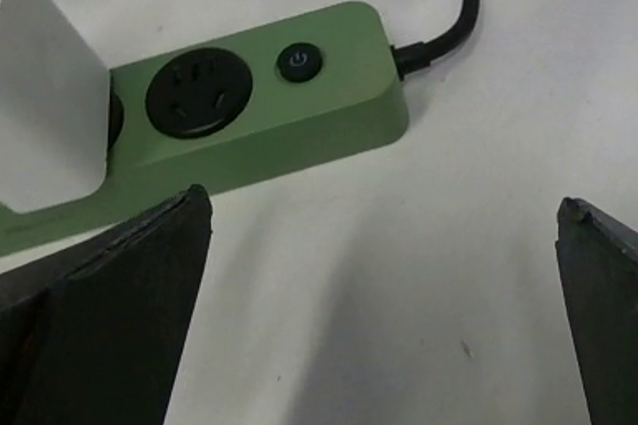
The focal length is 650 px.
The true width of the free round socket at pixel 201,88 is 1.4 in.
Taking depth into account, the green power strip at pixel 334,108 and the small button at pixel 301,58 are 0.9 in apart.
